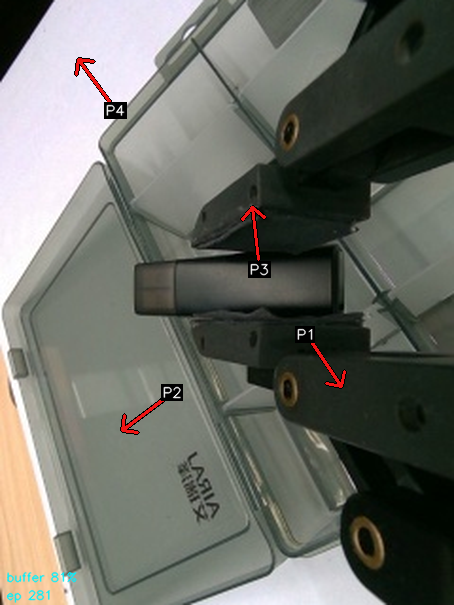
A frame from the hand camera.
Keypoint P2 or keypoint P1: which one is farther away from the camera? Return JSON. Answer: {"result": "keypoint P2"}
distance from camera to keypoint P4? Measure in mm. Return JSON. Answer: {"result_mm": 304}
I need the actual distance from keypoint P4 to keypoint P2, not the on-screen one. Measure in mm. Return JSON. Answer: {"result_mm": 268}
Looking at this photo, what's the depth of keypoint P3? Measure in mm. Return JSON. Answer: {"result_mm": 79}
